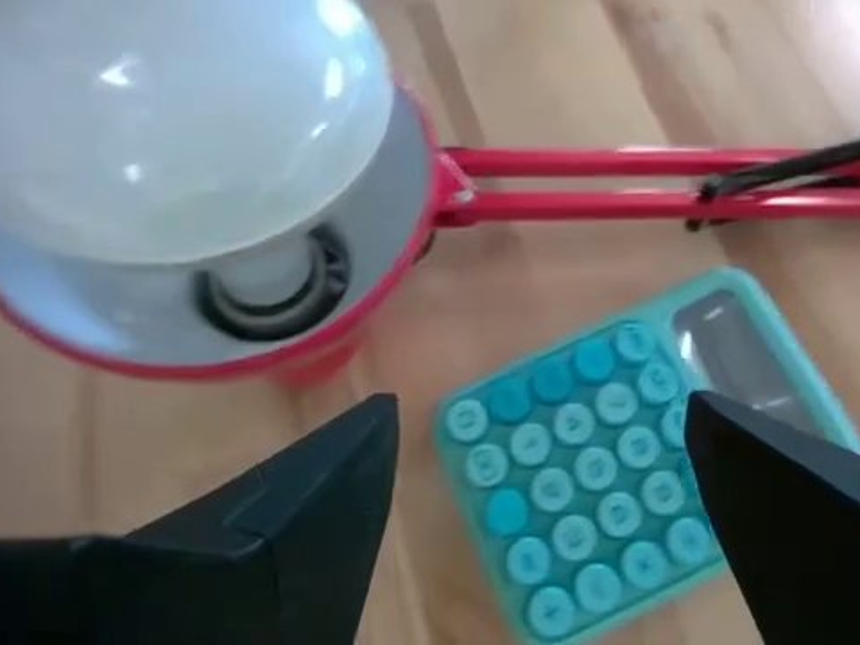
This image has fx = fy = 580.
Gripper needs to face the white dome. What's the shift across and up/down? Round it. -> Left 8 cm and up 5 cm.
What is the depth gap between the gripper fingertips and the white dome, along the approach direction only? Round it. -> 3 cm.
